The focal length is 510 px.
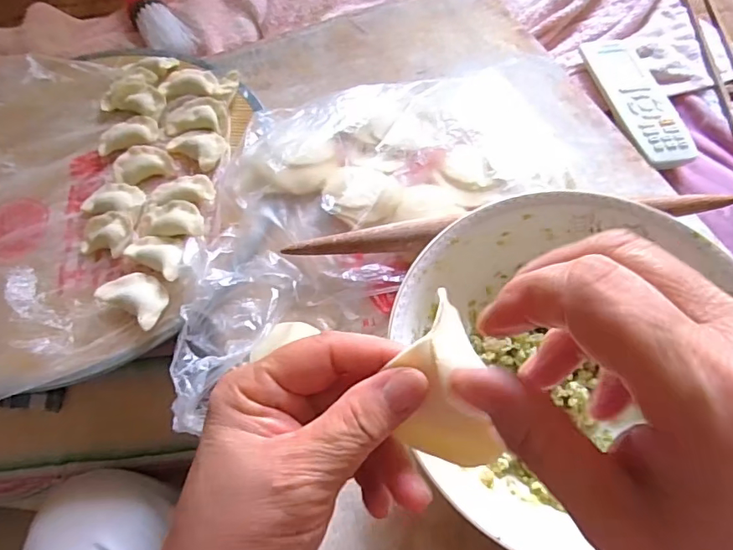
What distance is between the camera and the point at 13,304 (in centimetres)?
39.0

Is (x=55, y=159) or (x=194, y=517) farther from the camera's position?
(x=55, y=159)

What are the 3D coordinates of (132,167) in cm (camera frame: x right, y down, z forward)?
(-20.7, -9.5, 45.4)

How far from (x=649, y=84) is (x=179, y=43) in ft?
1.580

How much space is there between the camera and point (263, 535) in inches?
6.53

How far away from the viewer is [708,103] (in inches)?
19.94

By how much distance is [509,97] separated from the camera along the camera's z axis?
0.477 m

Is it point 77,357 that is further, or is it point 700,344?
point 77,357

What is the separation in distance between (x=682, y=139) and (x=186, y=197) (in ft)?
1.415

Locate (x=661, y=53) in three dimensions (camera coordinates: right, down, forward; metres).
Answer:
(0.302, -0.227, 0.525)

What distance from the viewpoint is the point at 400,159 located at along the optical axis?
42.5 centimetres

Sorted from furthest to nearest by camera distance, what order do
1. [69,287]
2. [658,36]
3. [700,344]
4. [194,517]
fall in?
[658,36], [69,287], [194,517], [700,344]

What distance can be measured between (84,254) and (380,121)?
276 mm

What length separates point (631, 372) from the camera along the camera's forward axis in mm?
122

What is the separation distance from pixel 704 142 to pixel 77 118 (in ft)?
1.993

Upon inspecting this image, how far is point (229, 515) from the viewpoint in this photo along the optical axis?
0.558 ft

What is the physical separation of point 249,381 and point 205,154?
311 mm

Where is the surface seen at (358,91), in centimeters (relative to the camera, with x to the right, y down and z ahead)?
(-0.7, -16.2, 45.4)

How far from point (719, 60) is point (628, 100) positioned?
0.153 m

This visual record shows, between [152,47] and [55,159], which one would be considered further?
[152,47]

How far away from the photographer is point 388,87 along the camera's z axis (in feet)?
1.533

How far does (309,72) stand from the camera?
0.521 meters

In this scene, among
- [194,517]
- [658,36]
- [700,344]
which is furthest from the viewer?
[658,36]
